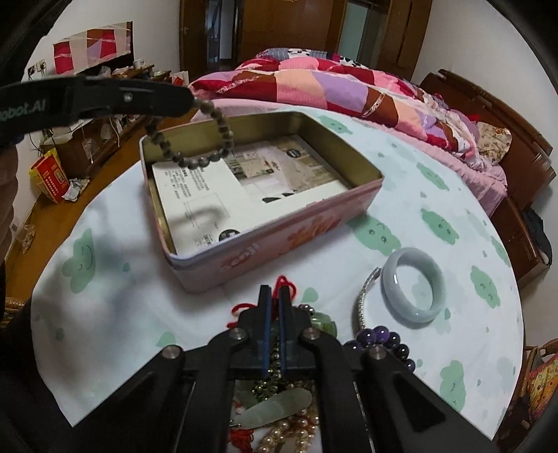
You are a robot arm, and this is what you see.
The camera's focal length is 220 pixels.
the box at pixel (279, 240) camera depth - 0.14 meters
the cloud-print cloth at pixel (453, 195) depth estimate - 0.25 meters
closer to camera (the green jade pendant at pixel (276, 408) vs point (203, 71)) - the green jade pendant at pixel (276, 408)
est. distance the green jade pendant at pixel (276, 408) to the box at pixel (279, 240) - 0.10 meters
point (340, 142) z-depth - 0.21 meters
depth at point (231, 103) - 0.71 meters
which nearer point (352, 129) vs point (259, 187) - point (259, 187)
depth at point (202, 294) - 0.14 meters
